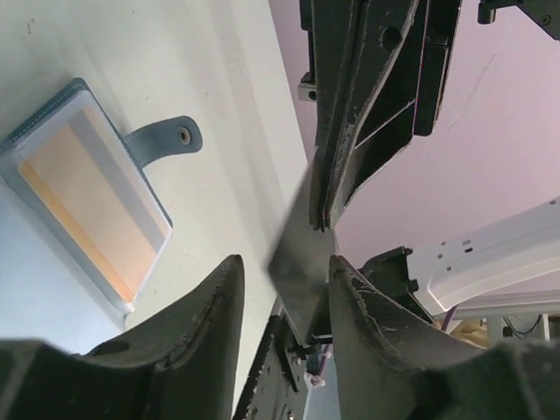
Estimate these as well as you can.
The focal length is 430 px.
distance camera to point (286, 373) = 441 millimeters
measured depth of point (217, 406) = 92 millimeters
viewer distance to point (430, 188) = 752 millimeters
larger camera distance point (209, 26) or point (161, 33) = point (209, 26)
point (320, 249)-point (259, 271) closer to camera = point (320, 249)
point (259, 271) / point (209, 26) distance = 235 millimeters
